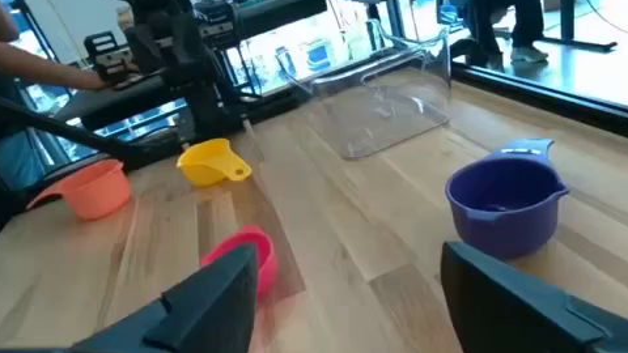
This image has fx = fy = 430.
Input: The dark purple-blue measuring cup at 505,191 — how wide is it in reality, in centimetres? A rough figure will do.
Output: Maybe 7 centimetres.
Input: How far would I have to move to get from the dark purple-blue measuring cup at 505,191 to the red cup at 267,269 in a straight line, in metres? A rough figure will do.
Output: That's roughly 0.20 metres.
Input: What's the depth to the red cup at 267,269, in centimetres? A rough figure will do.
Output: 33 centimetres.
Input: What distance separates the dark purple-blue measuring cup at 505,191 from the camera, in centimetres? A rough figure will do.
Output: The camera is 33 centimetres from the dark purple-blue measuring cup at 505,191.
